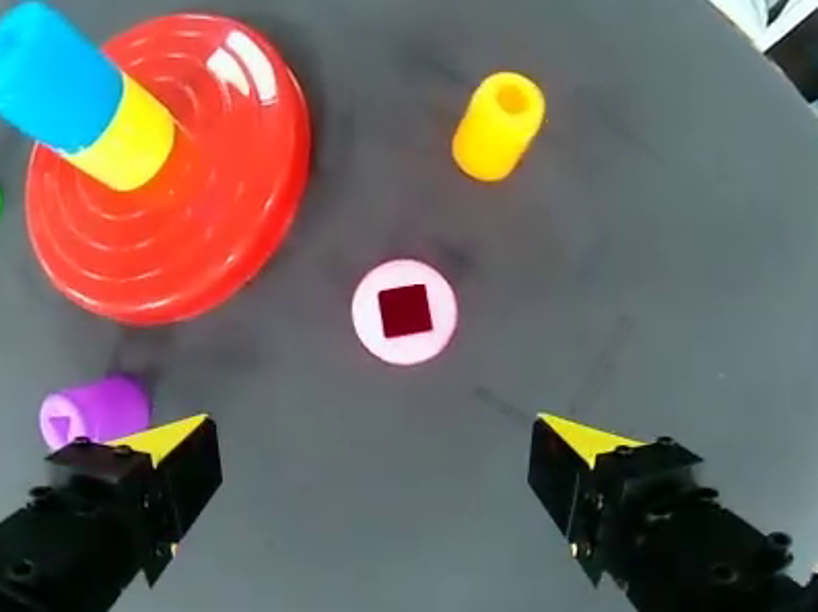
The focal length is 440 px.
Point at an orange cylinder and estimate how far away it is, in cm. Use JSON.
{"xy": [495, 126], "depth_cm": 16.0}
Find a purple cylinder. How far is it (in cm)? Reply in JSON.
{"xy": [97, 409], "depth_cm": 15.5}
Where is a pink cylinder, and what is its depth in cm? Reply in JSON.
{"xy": [404, 310], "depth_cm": 15.0}
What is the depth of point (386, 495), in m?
0.19
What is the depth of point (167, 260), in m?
0.18
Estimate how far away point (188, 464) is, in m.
0.09
